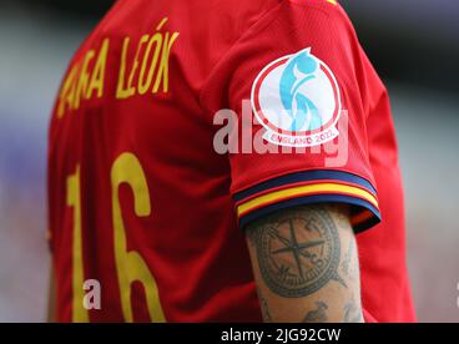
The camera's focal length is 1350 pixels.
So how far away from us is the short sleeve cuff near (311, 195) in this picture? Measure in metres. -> 1.227 metres
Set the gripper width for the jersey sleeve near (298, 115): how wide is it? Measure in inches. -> 7.5 inches
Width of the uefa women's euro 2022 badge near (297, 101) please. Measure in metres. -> 0.081 metres
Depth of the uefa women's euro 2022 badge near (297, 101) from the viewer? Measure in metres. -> 1.267 metres
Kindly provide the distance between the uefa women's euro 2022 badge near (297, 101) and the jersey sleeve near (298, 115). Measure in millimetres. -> 14 millimetres
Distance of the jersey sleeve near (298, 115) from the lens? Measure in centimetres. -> 126.1 centimetres
